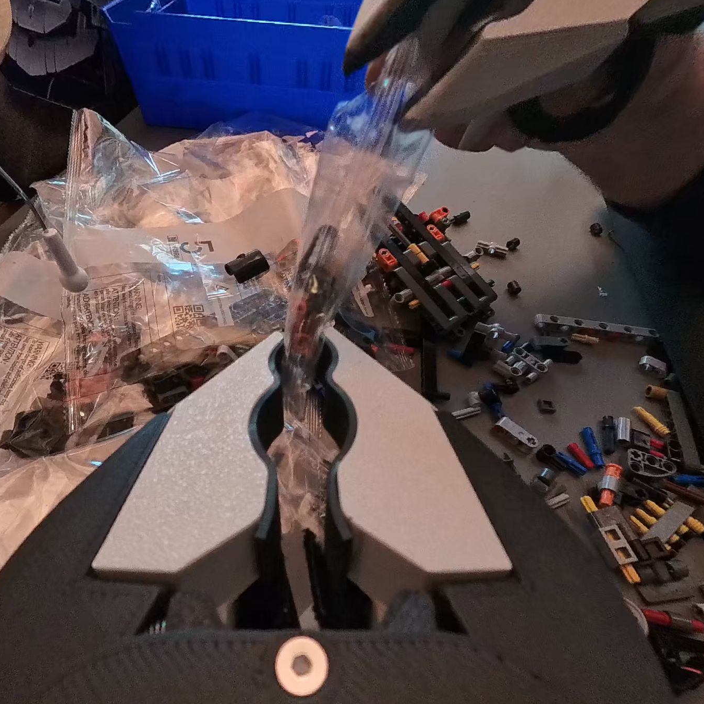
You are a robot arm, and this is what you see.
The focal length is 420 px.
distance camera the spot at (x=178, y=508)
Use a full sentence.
The spot at (x=178, y=508) appears at a camera distance of 6.8 cm.
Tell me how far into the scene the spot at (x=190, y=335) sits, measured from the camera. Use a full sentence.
Seen from the camera, the spot at (x=190, y=335) lies at a depth of 21.5 cm.
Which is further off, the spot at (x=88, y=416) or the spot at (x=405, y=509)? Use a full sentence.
Ranking the spot at (x=88, y=416) and the spot at (x=405, y=509) by depth, the farther comes out as the spot at (x=88, y=416).
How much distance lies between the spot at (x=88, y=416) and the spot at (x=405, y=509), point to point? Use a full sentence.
A string stretched from the spot at (x=88, y=416) to the spot at (x=405, y=509) would measure 18.1 cm.
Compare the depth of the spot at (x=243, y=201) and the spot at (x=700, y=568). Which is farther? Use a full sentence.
Between the spot at (x=243, y=201) and the spot at (x=700, y=568), the greater distance from the camera belongs to the spot at (x=243, y=201).
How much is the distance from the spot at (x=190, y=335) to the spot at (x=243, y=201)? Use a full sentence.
Measured point to point, the spot at (x=190, y=335) and the spot at (x=243, y=201) are 12.9 cm apart.
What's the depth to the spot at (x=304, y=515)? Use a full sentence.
The estimated depth of the spot at (x=304, y=515) from the camera is 19.9 cm.
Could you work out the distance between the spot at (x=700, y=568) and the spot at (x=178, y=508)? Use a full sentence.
The spot at (x=700, y=568) and the spot at (x=178, y=508) sit about 25.3 cm from each other.
